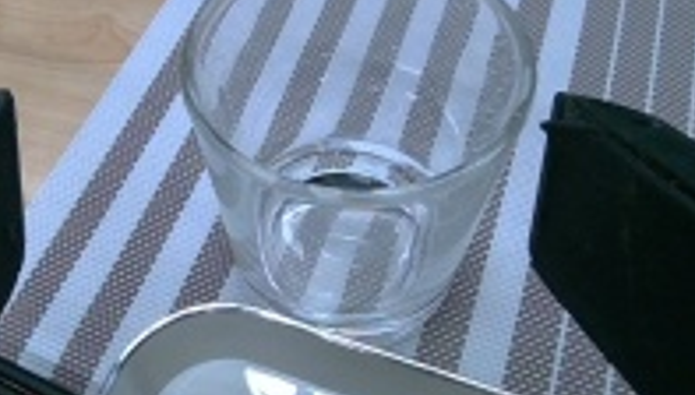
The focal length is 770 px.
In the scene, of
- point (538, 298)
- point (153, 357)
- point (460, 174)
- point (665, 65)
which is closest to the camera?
point (460, 174)

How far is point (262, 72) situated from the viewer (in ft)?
0.654

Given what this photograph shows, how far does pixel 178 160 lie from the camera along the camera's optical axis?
0.818 feet

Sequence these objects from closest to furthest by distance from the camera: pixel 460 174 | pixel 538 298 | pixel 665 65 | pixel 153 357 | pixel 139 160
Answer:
pixel 460 174
pixel 153 357
pixel 538 298
pixel 139 160
pixel 665 65

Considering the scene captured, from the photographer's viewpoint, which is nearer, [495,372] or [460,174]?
[460,174]

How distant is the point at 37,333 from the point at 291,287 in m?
0.081

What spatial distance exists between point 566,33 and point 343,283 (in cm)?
15.3

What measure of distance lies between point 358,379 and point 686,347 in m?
0.128

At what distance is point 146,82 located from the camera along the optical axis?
0.878 ft

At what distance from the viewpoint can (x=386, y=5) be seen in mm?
192

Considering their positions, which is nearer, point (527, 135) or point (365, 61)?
point (365, 61)

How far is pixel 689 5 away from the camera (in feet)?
0.961

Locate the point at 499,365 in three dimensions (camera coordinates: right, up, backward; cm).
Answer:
(3.8, -4.3, -21.7)

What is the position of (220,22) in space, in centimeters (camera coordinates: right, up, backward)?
(-2.9, 4.0, -17.1)

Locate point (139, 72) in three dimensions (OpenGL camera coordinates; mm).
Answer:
(-76, 46, -270)

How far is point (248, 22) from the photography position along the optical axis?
7.16 inches

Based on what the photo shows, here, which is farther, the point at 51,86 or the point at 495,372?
the point at 51,86

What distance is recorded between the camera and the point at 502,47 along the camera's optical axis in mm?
174

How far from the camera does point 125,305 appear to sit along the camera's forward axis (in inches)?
8.70

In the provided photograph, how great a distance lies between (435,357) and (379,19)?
0.300 ft

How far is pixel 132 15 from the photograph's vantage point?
0.286 metres

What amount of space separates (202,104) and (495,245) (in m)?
0.109

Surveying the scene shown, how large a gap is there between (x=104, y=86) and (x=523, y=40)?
0.521 feet
